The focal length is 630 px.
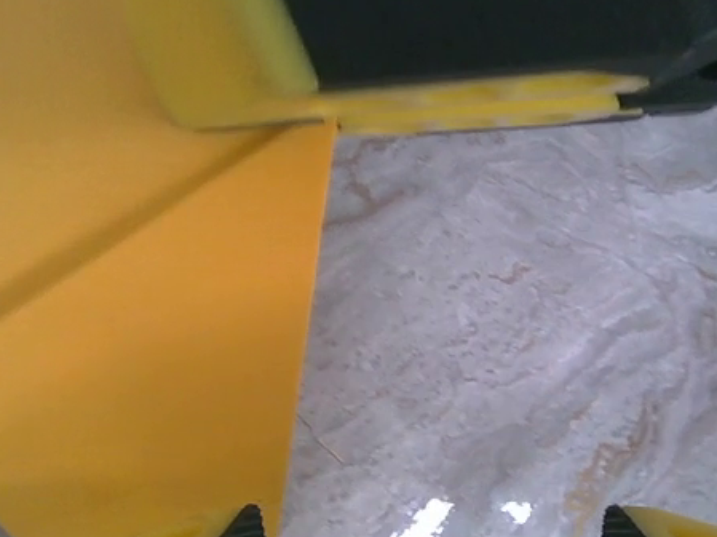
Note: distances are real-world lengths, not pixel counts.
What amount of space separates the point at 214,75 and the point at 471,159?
13.6 centimetres

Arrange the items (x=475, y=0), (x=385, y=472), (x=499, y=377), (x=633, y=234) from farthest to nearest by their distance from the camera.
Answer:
(x=633, y=234) > (x=499, y=377) > (x=385, y=472) > (x=475, y=0)

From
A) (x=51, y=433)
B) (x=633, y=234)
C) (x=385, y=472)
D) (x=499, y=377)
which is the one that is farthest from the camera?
(x=633, y=234)

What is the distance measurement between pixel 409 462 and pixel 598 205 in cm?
11.3

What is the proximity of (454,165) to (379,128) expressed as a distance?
0.304ft

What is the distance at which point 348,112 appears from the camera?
7.5 centimetres

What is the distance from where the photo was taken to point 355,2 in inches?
2.15

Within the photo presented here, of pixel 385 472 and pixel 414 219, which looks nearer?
pixel 385 472

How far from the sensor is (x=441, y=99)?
0.219 feet

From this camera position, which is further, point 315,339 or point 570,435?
point 570,435

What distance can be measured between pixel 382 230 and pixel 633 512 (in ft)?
0.357

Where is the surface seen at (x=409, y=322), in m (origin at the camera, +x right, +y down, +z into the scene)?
(0.014, 0.015, 0.171)

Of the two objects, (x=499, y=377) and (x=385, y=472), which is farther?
(x=499, y=377)

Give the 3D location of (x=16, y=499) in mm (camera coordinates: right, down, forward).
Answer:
(-61, 41, 116)

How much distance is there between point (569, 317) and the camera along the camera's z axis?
0.635 ft

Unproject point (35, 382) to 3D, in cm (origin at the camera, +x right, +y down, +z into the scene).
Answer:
(-5.4, 1.9, 11.0)

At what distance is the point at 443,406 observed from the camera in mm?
168

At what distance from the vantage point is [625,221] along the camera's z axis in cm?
21.5

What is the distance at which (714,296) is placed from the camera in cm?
22.5

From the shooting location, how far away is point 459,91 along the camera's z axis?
6.1 cm

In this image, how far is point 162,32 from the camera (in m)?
0.075

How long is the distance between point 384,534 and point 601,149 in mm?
151

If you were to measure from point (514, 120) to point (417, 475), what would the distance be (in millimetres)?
101
